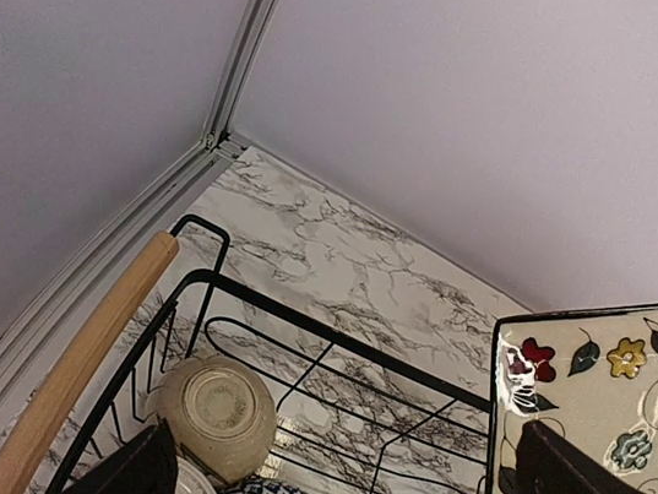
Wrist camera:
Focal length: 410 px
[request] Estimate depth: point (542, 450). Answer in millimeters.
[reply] 78
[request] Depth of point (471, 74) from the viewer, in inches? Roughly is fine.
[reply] 20
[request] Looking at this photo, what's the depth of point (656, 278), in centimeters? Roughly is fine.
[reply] 58
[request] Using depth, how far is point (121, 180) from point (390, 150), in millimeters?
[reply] 386
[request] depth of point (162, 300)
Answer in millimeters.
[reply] 417
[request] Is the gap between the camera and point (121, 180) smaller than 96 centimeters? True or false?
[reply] True.
